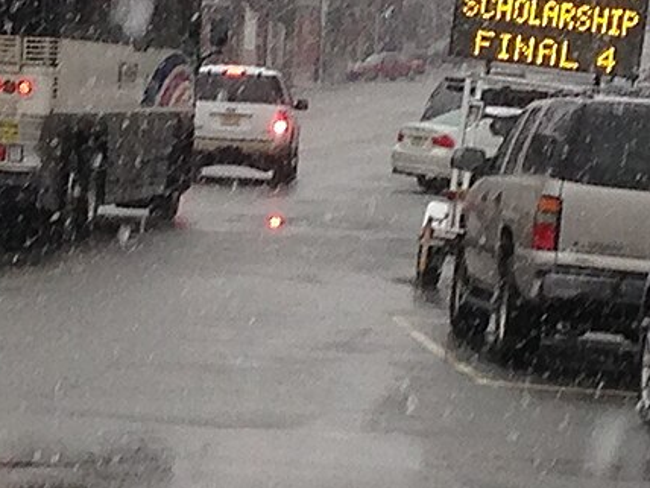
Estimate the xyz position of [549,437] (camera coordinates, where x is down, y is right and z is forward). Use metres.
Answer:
(1.06, 1.23, 13.02)

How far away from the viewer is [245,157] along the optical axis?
3675 cm

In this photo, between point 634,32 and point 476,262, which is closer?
point 476,262

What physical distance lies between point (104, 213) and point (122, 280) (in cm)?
903

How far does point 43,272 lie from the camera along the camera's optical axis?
21143 millimetres

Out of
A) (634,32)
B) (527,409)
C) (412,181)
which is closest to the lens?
(527,409)

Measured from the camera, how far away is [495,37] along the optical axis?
24.2 meters

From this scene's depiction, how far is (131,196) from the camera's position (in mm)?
26400

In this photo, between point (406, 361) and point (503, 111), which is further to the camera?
point (503, 111)

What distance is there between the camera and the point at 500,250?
16.7m

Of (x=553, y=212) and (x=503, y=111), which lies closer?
(x=553, y=212)

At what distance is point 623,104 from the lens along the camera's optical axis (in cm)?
1580

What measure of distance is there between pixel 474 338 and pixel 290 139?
19233mm

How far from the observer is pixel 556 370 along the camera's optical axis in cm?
1648

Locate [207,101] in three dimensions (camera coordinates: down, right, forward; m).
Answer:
(-2.21, -1.82, 36.52)

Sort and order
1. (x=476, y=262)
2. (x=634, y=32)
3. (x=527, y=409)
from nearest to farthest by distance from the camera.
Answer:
(x=527, y=409) → (x=476, y=262) → (x=634, y=32)

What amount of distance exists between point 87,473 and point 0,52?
12.2 meters

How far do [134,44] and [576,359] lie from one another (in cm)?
1018

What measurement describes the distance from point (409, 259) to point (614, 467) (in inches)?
514

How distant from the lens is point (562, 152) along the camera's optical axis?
15639mm

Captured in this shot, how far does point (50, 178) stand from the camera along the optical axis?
74.9 feet

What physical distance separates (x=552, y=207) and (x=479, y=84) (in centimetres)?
714

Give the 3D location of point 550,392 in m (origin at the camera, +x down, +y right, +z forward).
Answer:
(0.95, 1.44, 15.06)
